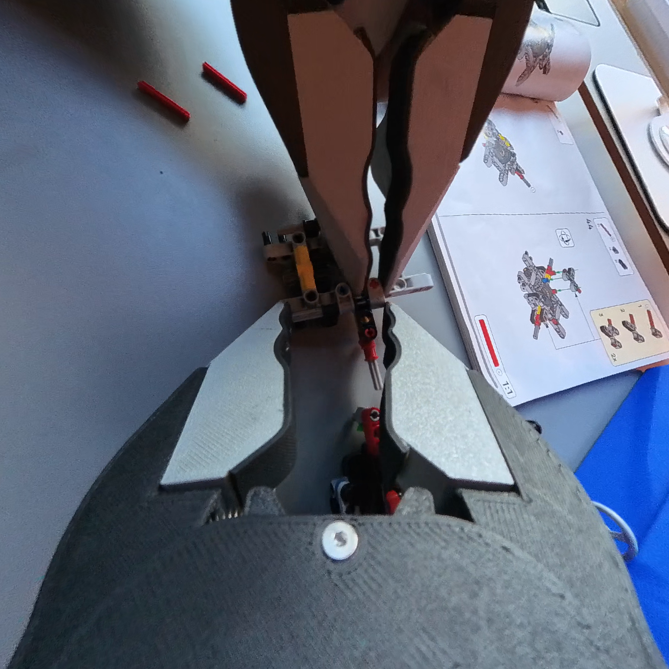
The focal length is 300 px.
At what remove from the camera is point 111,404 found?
0.431 ft

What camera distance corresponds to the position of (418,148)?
0.358 feet

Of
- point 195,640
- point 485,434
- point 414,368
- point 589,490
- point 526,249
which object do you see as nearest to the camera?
point 195,640

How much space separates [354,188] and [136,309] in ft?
0.377

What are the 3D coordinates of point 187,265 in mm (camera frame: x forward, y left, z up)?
(156, 76, 36)

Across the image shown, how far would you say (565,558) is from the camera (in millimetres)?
51

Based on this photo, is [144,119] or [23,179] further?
[144,119]

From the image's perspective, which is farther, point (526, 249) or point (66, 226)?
point (526, 249)

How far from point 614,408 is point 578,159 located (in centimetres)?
22.5

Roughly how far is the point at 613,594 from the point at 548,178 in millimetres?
304

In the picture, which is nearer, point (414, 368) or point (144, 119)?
point (414, 368)

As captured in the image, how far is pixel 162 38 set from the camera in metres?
0.188

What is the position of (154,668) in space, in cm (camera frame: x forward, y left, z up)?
(3.8, 2.2, -4.2)

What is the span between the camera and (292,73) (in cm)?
9.0

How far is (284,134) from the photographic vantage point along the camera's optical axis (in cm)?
9.8

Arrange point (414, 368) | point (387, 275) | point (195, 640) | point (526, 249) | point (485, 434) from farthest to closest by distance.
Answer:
point (526, 249)
point (387, 275)
point (414, 368)
point (485, 434)
point (195, 640)

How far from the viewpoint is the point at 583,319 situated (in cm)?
22.2

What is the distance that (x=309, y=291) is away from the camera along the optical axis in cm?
14.6

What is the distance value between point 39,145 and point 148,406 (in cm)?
14.3

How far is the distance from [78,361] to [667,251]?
0.468 meters

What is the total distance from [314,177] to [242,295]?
7.6cm

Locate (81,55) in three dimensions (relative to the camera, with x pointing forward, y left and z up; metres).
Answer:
(0.170, 0.142, 0.157)

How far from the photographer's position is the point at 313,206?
118 mm
